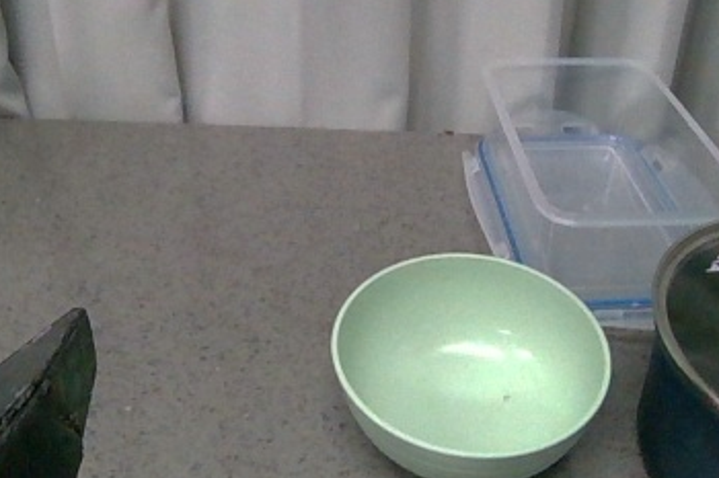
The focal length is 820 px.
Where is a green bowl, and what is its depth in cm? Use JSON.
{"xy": [469, 368], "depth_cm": 44.2}
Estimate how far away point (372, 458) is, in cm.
40.4
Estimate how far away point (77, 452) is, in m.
0.095
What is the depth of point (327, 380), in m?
0.447
